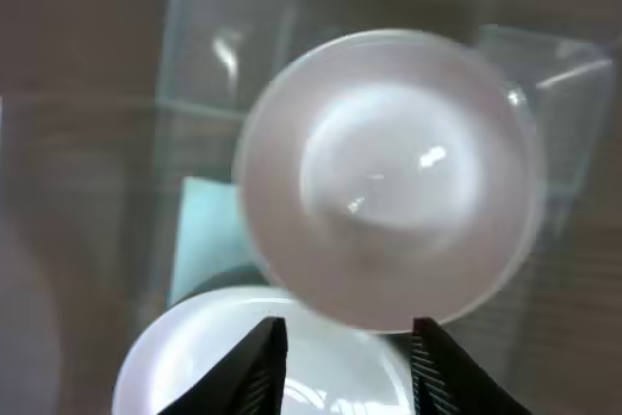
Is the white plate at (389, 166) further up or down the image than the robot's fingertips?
up
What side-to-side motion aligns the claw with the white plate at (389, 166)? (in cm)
right 2.6 cm
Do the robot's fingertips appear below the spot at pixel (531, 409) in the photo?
no
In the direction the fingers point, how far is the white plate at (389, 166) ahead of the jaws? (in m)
0.134 m
